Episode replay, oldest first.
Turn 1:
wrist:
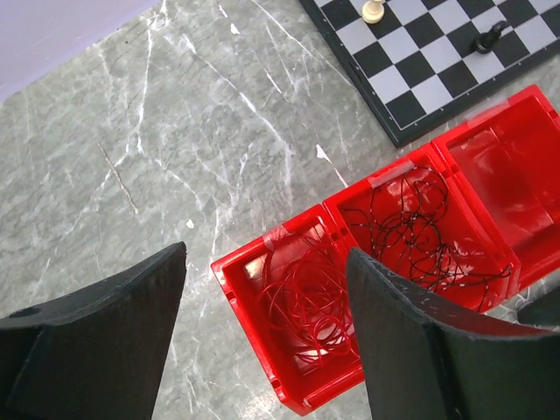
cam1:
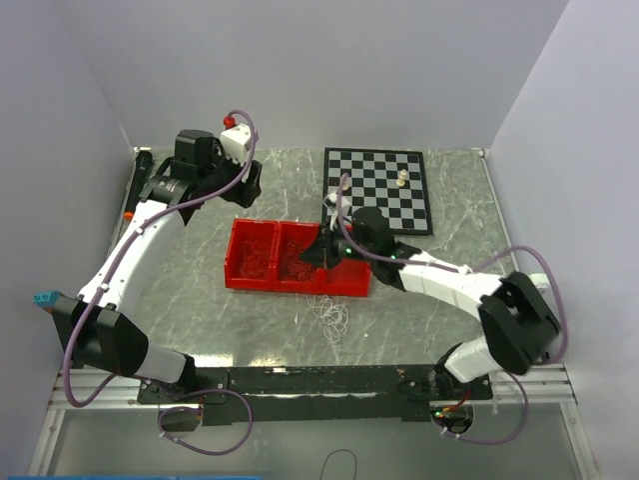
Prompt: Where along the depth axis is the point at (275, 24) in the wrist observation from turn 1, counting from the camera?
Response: roughly 43.2 cm

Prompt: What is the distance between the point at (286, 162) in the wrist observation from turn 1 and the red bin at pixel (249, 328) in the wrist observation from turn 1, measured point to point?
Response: roughly 19.6 cm

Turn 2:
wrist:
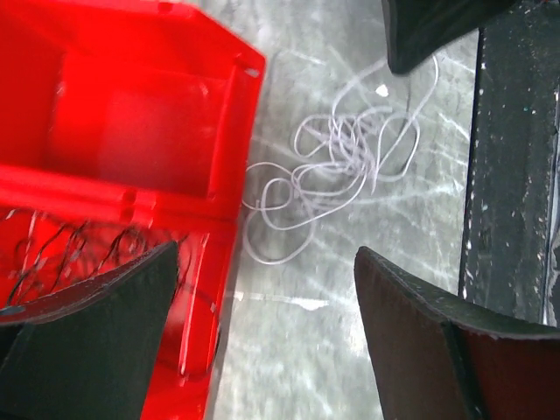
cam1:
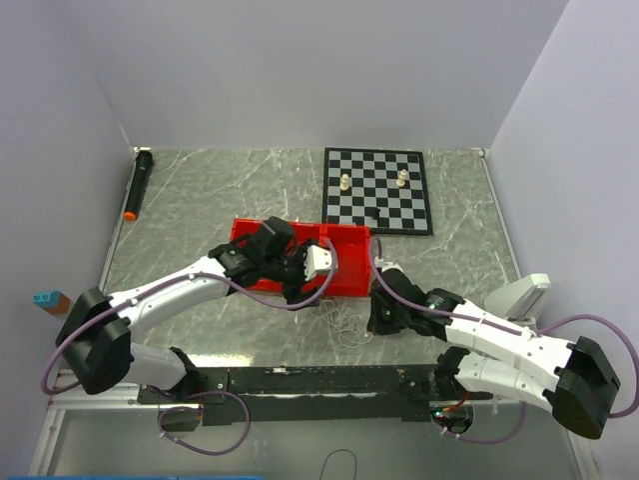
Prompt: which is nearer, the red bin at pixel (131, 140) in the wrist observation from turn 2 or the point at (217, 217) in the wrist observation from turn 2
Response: the point at (217, 217) in the wrist observation from turn 2

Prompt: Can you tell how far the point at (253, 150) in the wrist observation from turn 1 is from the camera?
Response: roughly 41.4 cm

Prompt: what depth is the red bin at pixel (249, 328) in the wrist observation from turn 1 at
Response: roughly 31.2 cm

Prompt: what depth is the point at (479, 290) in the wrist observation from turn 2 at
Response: roughly 26.6 cm

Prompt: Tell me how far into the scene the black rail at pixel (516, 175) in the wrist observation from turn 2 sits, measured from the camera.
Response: roughly 26.6 cm

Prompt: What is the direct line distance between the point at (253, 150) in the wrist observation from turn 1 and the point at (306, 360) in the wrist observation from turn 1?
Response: roughly 24.7 cm

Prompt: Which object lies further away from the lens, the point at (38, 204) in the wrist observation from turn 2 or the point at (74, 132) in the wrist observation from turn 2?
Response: the point at (74, 132) in the wrist observation from turn 2

